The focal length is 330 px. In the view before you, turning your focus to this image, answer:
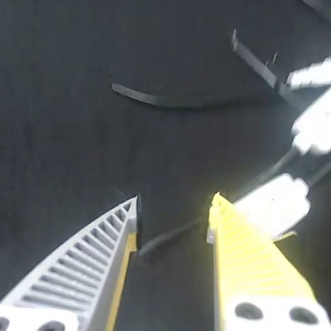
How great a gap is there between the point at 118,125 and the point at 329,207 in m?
0.153

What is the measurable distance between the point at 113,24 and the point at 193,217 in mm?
154

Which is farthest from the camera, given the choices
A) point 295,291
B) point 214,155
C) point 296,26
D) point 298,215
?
point 296,26

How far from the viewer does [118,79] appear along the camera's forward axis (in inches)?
9.21

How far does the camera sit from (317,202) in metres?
0.220

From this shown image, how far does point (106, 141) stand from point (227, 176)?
3.39 inches

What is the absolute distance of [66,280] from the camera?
0.277 feet

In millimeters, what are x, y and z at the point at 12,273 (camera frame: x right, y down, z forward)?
(-94, 66, 204)

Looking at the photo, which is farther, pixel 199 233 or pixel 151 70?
pixel 151 70

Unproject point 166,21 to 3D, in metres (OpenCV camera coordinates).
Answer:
(0.001, -0.109, 0.246)

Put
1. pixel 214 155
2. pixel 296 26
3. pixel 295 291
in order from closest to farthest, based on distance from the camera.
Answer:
pixel 295 291 → pixel 214 155 → pixel 296 26

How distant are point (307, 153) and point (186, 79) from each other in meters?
0.099

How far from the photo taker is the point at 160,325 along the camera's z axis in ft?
0.660

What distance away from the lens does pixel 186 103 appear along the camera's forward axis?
232 millimetres

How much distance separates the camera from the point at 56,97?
22.9 cm

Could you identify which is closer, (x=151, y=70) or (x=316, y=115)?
(x=316, y=115)

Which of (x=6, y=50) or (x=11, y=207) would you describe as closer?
(x=11, y=207)

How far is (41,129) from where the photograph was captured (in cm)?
22.4

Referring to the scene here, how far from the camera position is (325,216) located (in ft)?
0.716

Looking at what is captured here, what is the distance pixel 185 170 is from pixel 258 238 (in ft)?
0.390

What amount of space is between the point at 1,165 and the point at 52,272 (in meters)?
0.153

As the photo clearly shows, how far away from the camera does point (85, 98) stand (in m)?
0.230

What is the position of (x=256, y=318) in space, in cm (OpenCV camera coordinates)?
(2.1, 3.5, 7.6)
